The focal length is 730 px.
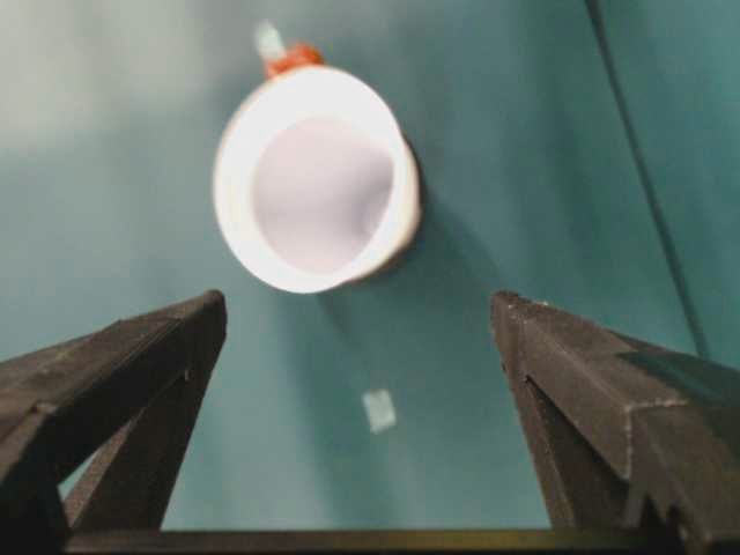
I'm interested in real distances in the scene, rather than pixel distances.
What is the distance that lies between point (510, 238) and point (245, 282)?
13.1 centimetres

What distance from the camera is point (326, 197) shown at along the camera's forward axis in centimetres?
31.9

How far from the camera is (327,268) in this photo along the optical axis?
30.3cm

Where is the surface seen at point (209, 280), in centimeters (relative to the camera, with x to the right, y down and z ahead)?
(-8.7, -1.5, 36.0)

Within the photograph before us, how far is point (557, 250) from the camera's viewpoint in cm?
34.8

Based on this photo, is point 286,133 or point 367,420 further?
point 367,420

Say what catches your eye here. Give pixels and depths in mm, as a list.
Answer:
- cup [315, 178]: 311 mm

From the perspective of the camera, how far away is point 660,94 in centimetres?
34.6

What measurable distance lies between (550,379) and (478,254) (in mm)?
262

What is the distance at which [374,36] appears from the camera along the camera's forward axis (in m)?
0.36

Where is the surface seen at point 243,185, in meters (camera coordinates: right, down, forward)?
(-0.056, -0.050, 0.289)

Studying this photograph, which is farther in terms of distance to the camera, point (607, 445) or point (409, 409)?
point (409, 409)

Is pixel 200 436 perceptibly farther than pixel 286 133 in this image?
Yes

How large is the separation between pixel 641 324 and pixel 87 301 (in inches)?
10.78

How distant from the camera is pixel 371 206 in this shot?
334 mm

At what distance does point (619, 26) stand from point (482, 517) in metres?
0.25

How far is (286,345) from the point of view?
1.169ft

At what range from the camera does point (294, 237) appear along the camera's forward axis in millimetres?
303
